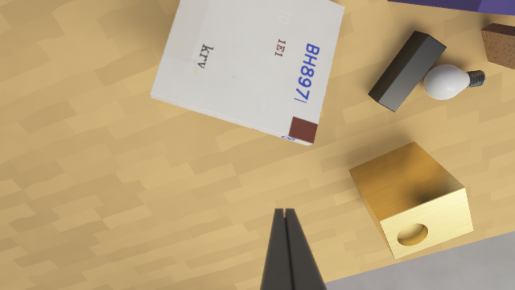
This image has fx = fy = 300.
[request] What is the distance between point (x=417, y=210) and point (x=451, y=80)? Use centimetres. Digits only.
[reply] 10.8
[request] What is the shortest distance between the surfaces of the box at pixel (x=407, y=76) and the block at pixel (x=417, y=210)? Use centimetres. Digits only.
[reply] 5.4
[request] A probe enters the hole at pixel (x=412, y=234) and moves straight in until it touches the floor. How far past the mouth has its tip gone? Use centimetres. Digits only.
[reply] 0.8
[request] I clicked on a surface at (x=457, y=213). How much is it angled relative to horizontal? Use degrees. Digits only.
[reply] 0
